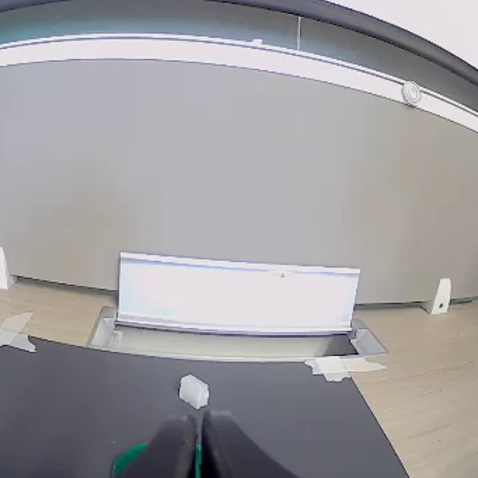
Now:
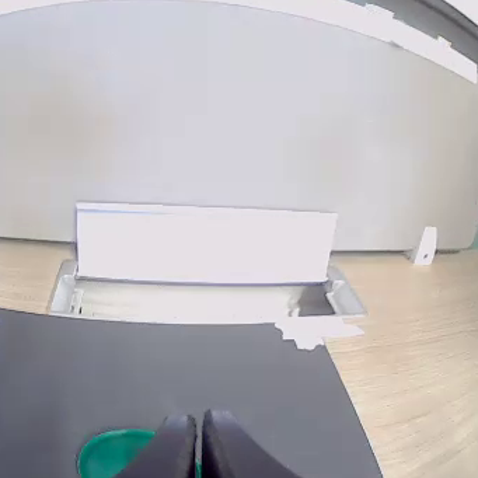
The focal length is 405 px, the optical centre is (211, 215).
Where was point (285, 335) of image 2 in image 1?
[315, 371]
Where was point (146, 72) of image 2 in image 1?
[190, 132]
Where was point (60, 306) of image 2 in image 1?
[99, 343]
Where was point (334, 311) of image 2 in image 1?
[357, 353]
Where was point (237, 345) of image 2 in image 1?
[270, 378]
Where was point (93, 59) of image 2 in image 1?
[141, 116]
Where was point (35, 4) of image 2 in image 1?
[86, 55]
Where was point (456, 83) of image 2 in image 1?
[465, 136]
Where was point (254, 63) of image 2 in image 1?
[286, 128]
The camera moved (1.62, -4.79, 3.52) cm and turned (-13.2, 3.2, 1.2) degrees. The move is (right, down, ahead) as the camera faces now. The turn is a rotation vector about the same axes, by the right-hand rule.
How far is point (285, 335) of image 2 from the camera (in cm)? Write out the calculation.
In image 1: (315, 371)
Lens distortion: too large to triangulate
Depth by eye: about 37.7 cm
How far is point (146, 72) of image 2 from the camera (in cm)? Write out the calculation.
In image 1: (190, 132)
Lens distortion: too large to triangulate
Depth by eye: about 38.8 cm
